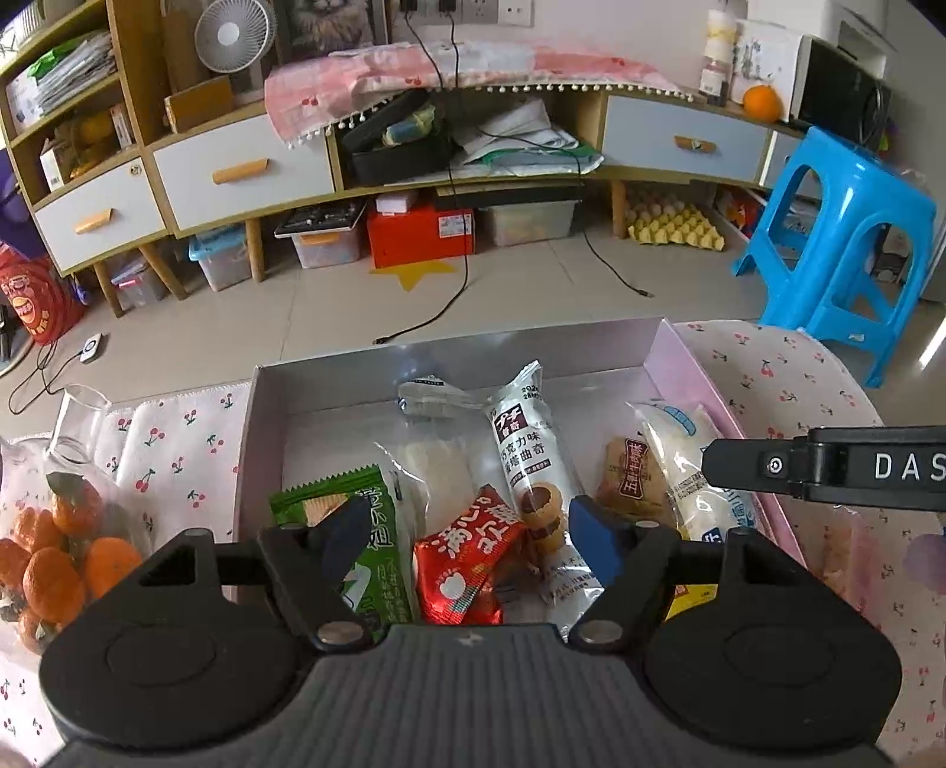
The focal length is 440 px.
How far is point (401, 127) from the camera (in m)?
0.667
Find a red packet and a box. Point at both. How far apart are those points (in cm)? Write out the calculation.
Red packet: at (458, 558), depth ≈ 15.7 cm
Box: at (425, 233), depth ≈ 87.6 cm
Offset in the image plane ≈ 42.2 cm
Depth offset = 87.6 - 15.7 = 71.9 cm
Total distance = √(offset in the image plane² + depth offset²) = √(42.2² + 71.9²) = 83.4 cm
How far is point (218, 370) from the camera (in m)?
0.752
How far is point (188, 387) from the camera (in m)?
0.723
